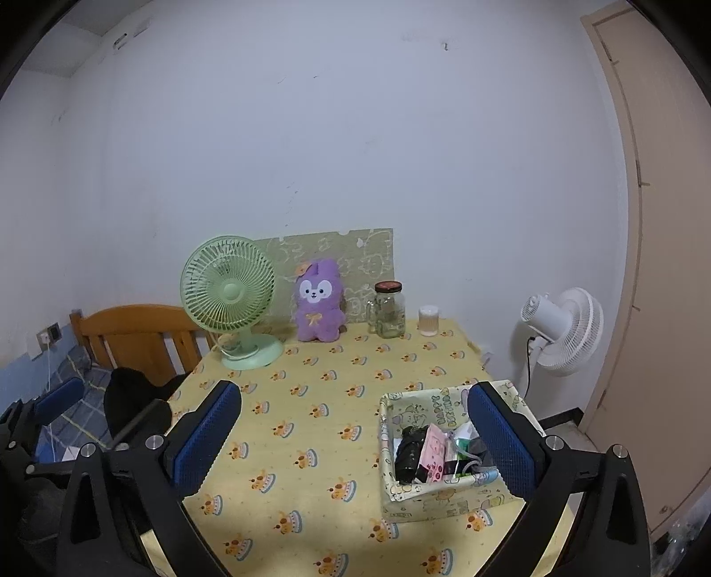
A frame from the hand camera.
Q1. How much further from the lens than point 413,118 is point 142,355? Roughly is fine. Tell me briefly.
A1. Point 142,355 is 22 cm farther back.

Q2. Need to know if point 513,215 is further from the camera than point 414,387.
A2. yes

Q3. Q: distance between point 513,215 and point 413,118? Roughly is fine. Tell me briefly.
A3. My estimate is 42 cm.

Q4. Depth estimate for point 486,249, please. Roughly is fine. Tell me briefly.
A4. Around 76 cm.

Q5. If I'm looking through this camera, how far away is point 529,277? Roughly is fine. Tell me briefly.
A5. I'd say 78 cm.

